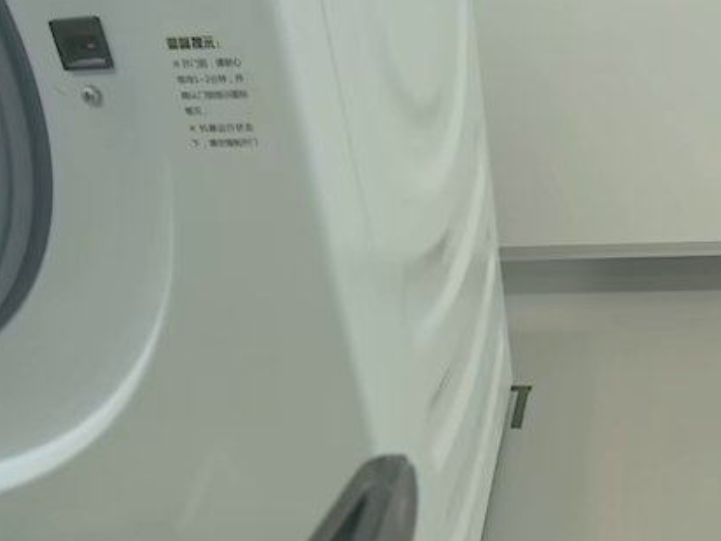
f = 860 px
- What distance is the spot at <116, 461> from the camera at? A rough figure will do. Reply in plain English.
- Along the camera's viewing axis, the spot at <116, 461> is 48 centimeters out.
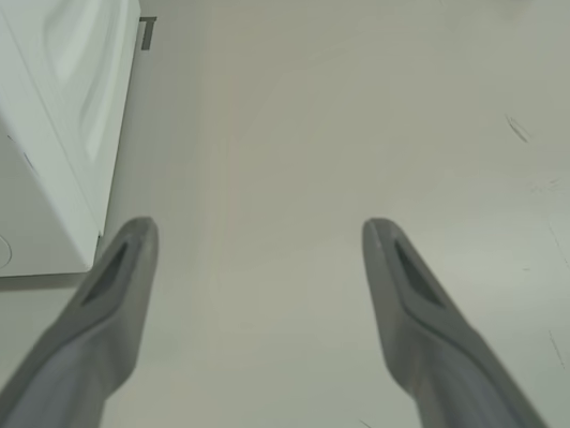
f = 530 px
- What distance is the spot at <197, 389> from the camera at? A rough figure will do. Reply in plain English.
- Along the camera's viewing axis, the spot at <197, 389> is 42 centimeters out.
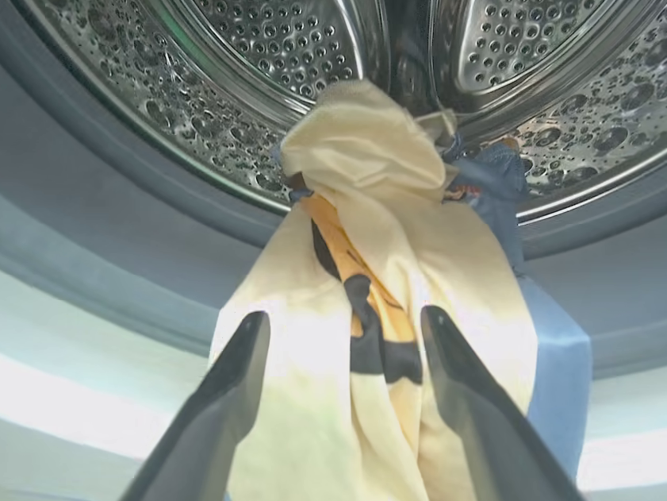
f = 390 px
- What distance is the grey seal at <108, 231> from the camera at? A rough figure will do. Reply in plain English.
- Along the camera's viewing axis, the grey seal at <108, 231> is 13 centimeters out.
